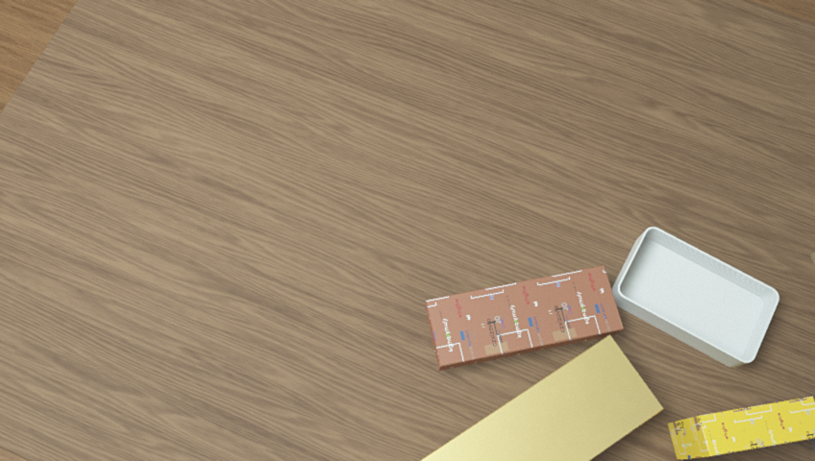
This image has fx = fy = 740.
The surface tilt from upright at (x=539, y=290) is 90 degrees.
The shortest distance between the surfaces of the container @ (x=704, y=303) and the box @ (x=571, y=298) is 0.5 cm.
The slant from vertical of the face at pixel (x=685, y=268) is 90 degrees.
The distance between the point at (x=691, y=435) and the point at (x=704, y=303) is 15.1 cm.
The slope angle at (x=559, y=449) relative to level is 0 degrees.
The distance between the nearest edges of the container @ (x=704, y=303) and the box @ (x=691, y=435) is 4.2 cm.
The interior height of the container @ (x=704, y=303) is 2.8 cm.
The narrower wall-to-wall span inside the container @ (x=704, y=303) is 8.0 cm.
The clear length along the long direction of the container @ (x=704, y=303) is 13.9 cm.
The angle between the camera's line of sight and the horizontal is 71 degrees.
